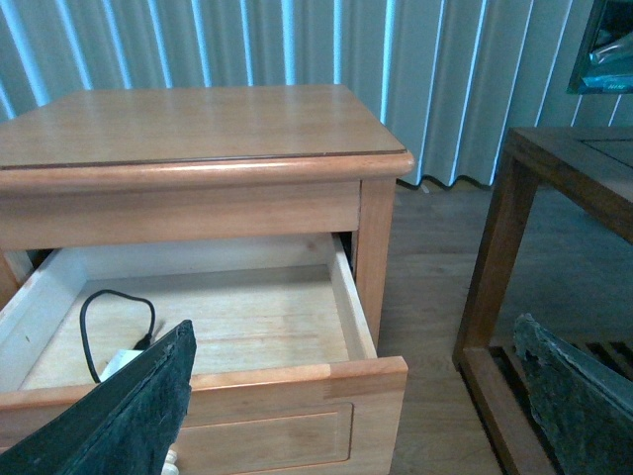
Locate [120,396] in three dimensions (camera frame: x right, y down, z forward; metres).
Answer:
(-0.036, 0.028, 0.071)

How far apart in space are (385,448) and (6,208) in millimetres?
410

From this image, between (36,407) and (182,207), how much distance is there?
0.206 metres

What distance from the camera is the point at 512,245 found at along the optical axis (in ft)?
2.001

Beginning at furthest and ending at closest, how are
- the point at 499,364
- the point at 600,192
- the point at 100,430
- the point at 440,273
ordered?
the point at 440,273, the point at 499,364, the point at 600,192, the point at 100,430

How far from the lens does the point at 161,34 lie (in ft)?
3.707

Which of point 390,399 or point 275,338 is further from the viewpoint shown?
point 275,338

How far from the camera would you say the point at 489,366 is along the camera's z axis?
2.290ft

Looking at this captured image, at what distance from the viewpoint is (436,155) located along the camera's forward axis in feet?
4.686

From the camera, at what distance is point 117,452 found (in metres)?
0.067

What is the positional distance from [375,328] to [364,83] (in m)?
0.981

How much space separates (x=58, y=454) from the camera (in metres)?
0.058

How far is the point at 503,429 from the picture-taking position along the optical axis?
0.597 m

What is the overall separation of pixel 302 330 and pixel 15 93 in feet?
4.049

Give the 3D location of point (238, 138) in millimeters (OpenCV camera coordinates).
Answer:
(-85, -114, 429)

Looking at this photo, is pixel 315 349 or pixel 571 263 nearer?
pixel 315 349

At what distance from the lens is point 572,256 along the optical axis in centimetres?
106.3

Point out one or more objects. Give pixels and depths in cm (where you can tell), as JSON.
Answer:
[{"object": "drawer", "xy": [342, 288], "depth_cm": 42.8}, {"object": "charger", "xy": [127, 358]}, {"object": "darker side table", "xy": [554, 158], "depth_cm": 45.3}]
